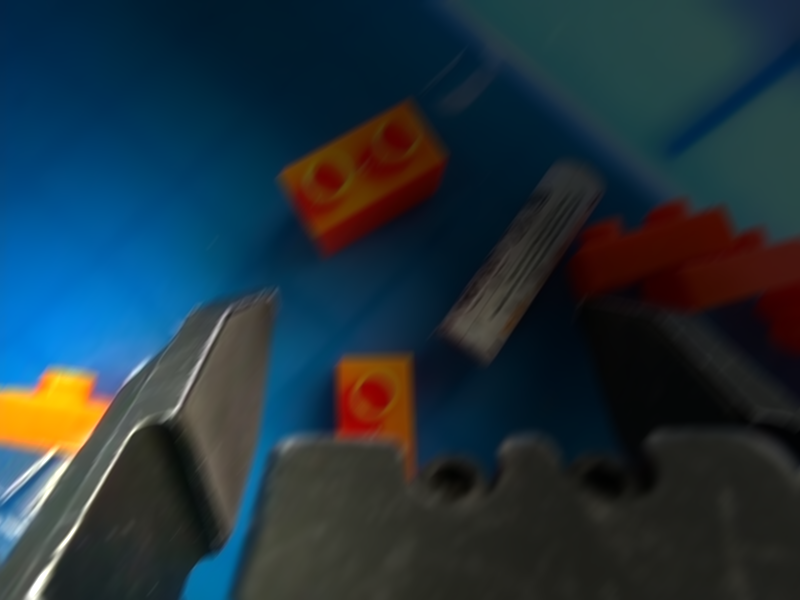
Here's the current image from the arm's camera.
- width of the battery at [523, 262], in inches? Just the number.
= 0.5
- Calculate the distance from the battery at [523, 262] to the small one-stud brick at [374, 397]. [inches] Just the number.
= 1.6
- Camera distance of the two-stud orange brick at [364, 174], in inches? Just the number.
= 3.9
